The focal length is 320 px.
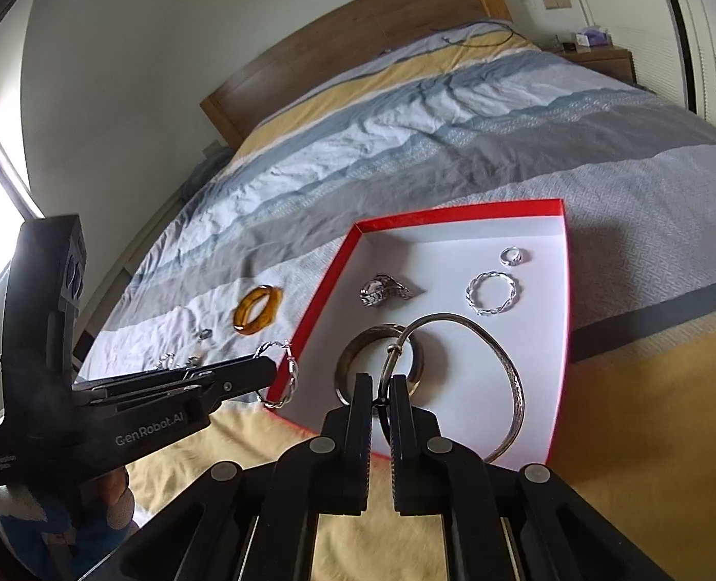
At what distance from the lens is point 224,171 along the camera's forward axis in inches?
57.89

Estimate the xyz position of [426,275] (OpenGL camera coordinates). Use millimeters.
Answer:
(61, 14, -276)

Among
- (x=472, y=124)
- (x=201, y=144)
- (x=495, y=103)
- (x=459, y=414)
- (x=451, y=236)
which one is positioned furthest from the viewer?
(x=201, y=144)

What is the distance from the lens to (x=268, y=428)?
252 millimetres

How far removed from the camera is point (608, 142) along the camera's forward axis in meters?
0.259

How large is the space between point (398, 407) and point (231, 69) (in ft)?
7.000

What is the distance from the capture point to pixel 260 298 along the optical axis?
0.410 metres

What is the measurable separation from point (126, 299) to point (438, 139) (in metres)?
1.096

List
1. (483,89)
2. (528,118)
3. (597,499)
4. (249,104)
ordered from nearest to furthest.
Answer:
(597,499)
(528,118)
(483,89)
(249,104)

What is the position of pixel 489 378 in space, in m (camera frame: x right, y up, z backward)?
(0.086, -0.057, -0.190)

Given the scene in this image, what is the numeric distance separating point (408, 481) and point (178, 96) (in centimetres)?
242.8

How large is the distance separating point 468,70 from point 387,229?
913mm

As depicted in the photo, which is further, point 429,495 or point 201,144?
point 201,144

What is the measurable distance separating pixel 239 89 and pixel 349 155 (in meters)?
1.514

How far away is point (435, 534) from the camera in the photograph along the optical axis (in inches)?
5.31

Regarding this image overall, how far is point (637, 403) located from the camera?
117 mm

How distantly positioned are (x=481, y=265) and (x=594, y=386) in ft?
0.451

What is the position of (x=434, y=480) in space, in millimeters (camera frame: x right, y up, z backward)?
(18, -46, -65)

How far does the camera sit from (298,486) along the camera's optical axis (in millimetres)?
61

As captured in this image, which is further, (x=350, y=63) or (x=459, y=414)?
(x=350, y=63)

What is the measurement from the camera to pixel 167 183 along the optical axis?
72.59 inches

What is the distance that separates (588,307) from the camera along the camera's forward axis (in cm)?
17.3
